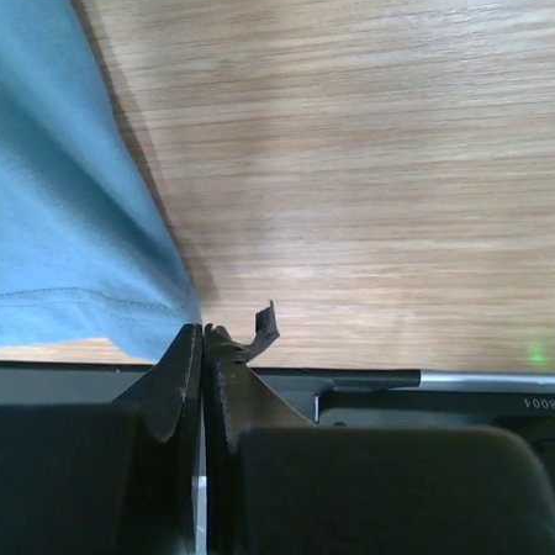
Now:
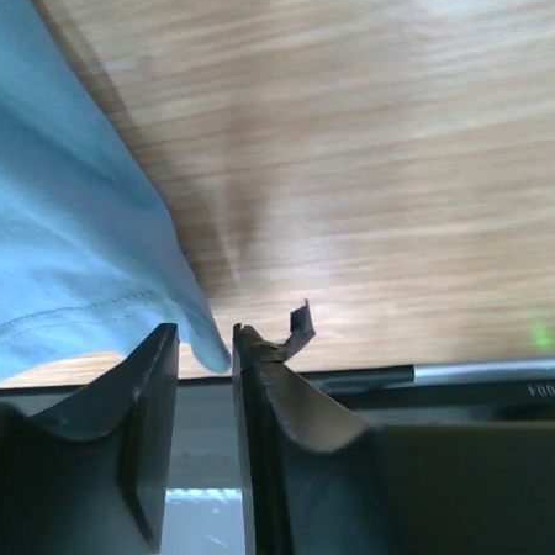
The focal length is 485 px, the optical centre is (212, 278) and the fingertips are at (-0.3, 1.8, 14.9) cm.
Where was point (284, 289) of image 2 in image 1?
[300, 287]
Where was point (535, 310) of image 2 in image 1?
[541, 327]
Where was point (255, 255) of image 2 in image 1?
[267, 254]
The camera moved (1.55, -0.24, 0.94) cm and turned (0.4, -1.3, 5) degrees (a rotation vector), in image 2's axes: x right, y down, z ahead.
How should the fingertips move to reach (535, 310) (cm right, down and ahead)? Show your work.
Match in image 1: (541, 327)
Lens distortion: small
With the camera's turn undone = (541, 327) rotated by (-0.4, 1.3, -5) degrees = (561, 301)
Disparity in x = 561 - 535 = 26 px
Pixels from centre = 561 - 212 = 349 px
Depth = (focal length · move right - pixels from centre · move ahead) / disparity = (485 · 1.55 - 349 · 0.94) / 26 = (751.75 - 328.06) / 26 = 423.69 / 26 = 16.3 cm
Right of the camera = (x - centre x) · depth / focal length = (535 - 212) · 16.3 / 485 = 10.9 cm
Down from the camera = (y - centre y) · depth / focal length = (310 - 278) · 16.3 / 485 = 1.1 cm
From the fingertips = (right, down, depth) - fingertips = (10.9, 1.1, 16.3) - (-0.3, 1.8, 14.9) = (11.2, -0.7, 1.4) cm
Between the fingers? no
